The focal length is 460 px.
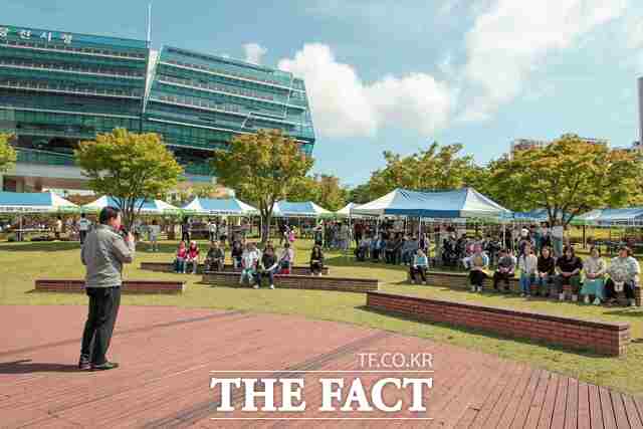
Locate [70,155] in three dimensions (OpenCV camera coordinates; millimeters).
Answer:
(-38522, -9109, 70812)

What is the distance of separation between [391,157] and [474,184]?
369 inches

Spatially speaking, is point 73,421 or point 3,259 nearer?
point 73,421

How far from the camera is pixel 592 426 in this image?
11.6ft

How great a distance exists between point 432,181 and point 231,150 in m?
14.7

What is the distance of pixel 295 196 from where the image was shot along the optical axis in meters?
30.2

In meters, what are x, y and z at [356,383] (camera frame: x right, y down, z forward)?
(0.33, 1.63, 4.45)

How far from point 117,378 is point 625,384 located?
4973 mm

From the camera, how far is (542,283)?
10406 mm

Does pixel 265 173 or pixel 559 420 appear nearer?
pixel 559 420

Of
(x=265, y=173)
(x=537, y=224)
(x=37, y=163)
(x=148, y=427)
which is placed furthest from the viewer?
(x=37, y=163)

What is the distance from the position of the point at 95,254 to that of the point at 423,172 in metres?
30.0

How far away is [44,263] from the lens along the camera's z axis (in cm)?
1611

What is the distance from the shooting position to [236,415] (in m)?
3.74

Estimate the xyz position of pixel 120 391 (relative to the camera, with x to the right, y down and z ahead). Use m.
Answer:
(-1.82, 1.60, 4.17)

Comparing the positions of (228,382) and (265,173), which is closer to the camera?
(228,382)

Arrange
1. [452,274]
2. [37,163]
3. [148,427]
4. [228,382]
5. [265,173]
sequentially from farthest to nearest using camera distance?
1. [37,163]
2. [265,173]
3. [452,274]
4. [228,382]
5. [148,427]

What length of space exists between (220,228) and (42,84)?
198ft

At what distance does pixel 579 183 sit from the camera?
24484mm

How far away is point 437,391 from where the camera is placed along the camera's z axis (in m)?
4.31

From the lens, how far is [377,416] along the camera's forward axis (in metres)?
3.79

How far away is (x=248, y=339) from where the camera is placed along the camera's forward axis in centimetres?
619

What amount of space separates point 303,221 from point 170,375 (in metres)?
45.8
